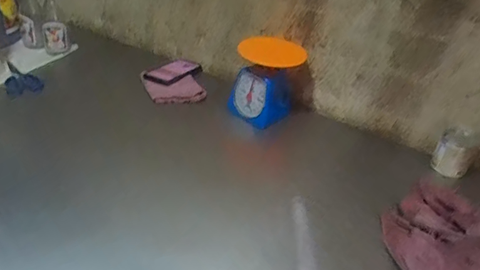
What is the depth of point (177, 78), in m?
1.11
